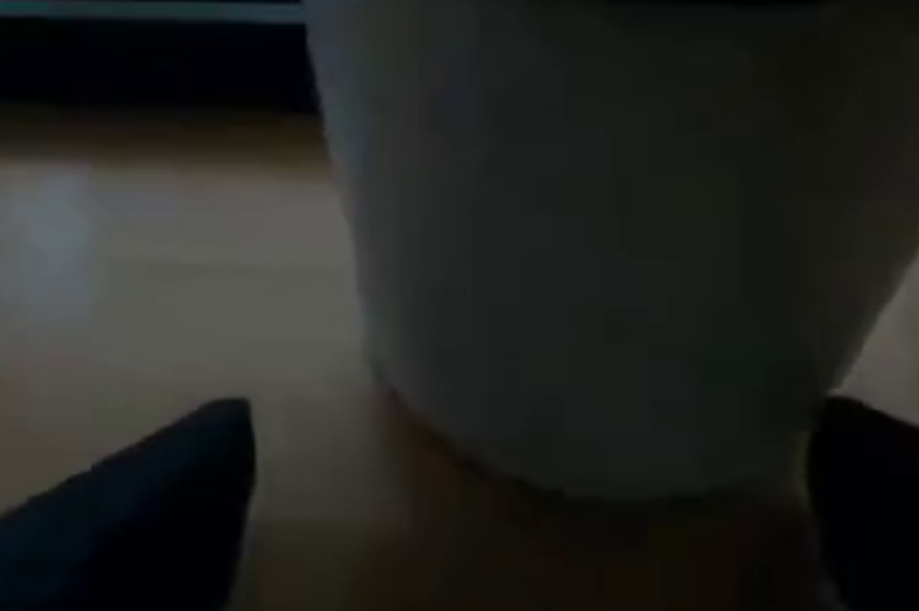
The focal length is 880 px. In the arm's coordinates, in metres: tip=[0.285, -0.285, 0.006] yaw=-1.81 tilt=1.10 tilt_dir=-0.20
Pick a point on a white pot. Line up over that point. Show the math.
White pot: pixel (676, 164)
Spot straight below the gripper: (523, 419)
Offset right in the image ≈ 0.012 m
Offset up in the image ≈ -0.005 m, after correcting for the viewing angle (in raw pixels, the point is above the landing spot)
Image right, in the arm's axes = (cos(yaw), sin(yaw)) = (cos(-1.81), sin(-1.81)) = (-0.237, -0.972)
Image up, in the arm's axes = (-sin(yaw), cos(yaw)) = (0.972, -0.237)
Move = offset right * image right + offset up * image up = 0.012 * (-0.237, -0.972) + (-0.005) * (0.972, -0.237) = (-0.008, -0.010) m
Goal = tip + move = (0.285, -0.285) + (-0.008, -0.010) = (0.277, -0.295) m
Length of the move = sqrt((-0.008)^2 + (-0.010)^2) = 0.013 m
Lined up already (within 0.02 m)? 0.013 < 0.02, so yes
